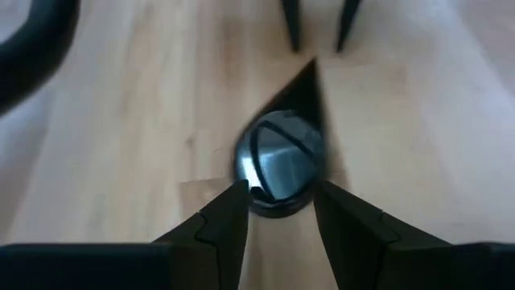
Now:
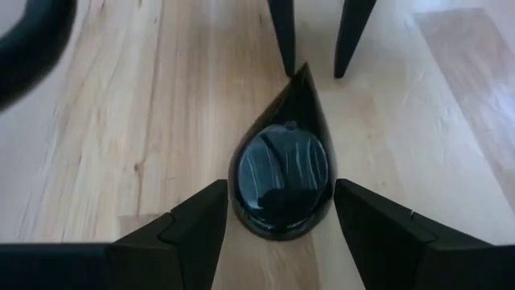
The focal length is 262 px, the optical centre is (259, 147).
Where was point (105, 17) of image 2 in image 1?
[151, 18]
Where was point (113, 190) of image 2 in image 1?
[171, 161]
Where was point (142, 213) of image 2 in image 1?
[198, 179]
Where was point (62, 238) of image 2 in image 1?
[132, 200]
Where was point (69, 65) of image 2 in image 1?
[125, 61]
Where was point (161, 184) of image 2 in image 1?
[210, 154]
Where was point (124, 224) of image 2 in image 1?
[183, 190]
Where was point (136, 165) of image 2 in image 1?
[188, 140]
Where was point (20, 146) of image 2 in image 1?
[92, 129]
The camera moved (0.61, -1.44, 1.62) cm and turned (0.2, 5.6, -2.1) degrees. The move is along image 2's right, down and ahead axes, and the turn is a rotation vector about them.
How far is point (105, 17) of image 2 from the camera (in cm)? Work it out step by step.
Match in image 1: (151, 18)
Lens distortion: small
Corrected for the turn = (151, 18) rotated by (-0.2, -5.6, 2.1) degrees = (125, 9)
Shift in x = 125 - 105 = 20 px
Pixels from centre = 125 - 259 = -134 px
Depth = (focal length * move right - pixels from centre * move ahead) / shift = (262 * 0.61 - (-134) * 1.62) / 20 = (159.82 - (-217.08)) / 20 = 376.9 / 20 = 18.8 cm
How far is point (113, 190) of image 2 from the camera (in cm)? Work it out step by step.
Match in image 1: (171, 161)
Lens distortion: small
Corrected for the turn = (171, 161) rotated by (-0.2, -5.6, 2.1) degrees = (141, 159)
Shift in y = 159 - 190 = -31 px
Pixels from centre = 159 - 147 = 12 px
Depth = (focal length * move down - pixels from centre * move ahead) / shift = (262 * (-1.44) - 12 * 1.62) / (-31) = (-377.28 - 19.44) / (-31) = -396.72 / (-31) = 12.8 cm
